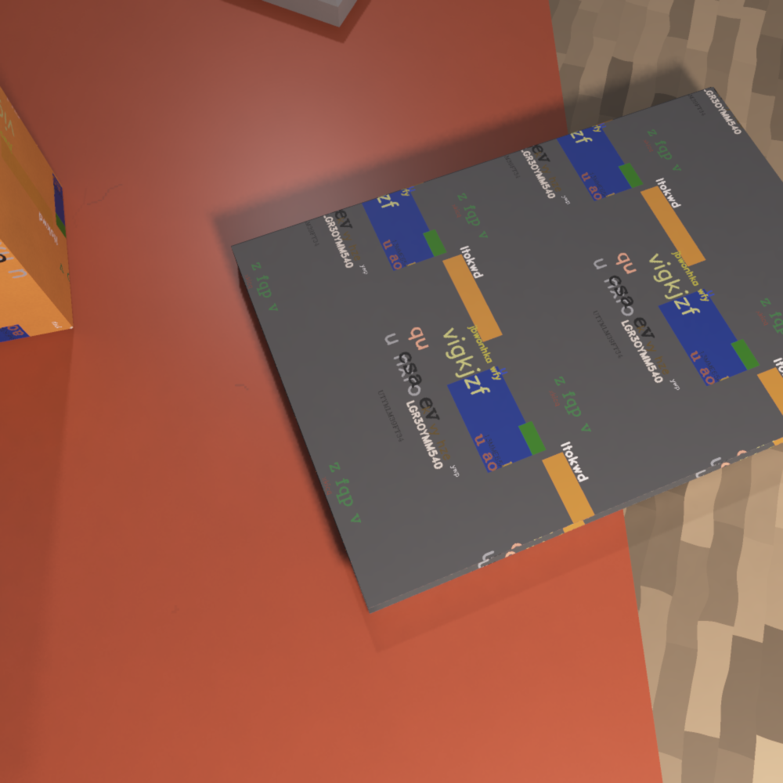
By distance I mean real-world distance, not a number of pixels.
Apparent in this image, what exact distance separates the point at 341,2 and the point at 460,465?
20.1 centimetres

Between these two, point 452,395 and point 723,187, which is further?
point 723,187

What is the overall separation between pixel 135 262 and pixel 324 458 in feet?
0.353

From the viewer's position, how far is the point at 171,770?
0.217 meters

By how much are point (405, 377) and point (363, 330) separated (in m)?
0.021

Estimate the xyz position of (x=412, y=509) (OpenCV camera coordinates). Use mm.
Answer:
(6, 35, 232)

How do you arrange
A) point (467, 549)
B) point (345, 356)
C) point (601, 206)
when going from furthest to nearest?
point (601, 206) → point (345, 356) → point (467, 549)

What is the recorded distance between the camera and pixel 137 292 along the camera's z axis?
27.6 centimetres

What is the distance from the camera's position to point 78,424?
0.842 ft

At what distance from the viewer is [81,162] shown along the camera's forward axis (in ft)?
0.977

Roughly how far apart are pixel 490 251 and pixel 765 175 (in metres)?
0.106

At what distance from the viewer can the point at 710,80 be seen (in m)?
0.315

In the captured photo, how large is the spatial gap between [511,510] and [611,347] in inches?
2.56

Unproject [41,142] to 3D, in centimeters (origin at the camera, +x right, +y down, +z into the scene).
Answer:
(-13.7, -9.7, 30.1)

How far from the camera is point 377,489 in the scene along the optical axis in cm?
23.4

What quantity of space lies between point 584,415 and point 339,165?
0.444 ft

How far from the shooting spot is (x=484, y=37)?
32.3cm

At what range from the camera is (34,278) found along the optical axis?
0.787ft

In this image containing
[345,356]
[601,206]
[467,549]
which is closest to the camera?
[467,549]

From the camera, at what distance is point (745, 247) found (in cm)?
26.8

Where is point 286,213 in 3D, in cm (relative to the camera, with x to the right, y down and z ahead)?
(-3.9, -6.7, 28.9)

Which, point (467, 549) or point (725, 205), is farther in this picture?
point (725, 205)

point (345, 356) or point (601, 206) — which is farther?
point (601, 206)
